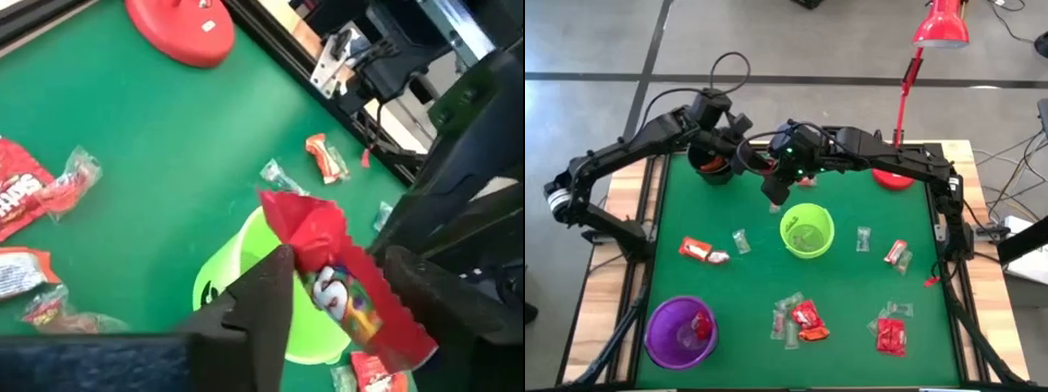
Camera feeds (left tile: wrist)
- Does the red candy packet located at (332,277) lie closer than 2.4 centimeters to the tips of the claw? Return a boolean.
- True
